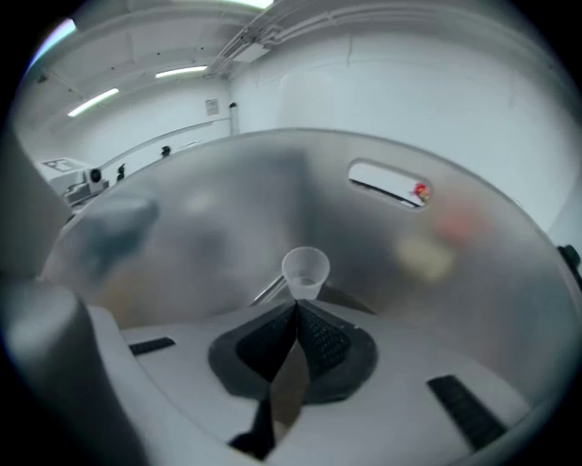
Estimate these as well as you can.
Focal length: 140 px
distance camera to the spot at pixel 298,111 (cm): 227.9
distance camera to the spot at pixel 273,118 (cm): 277.0
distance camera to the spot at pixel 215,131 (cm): 368.2
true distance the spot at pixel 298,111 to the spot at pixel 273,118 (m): 0.851
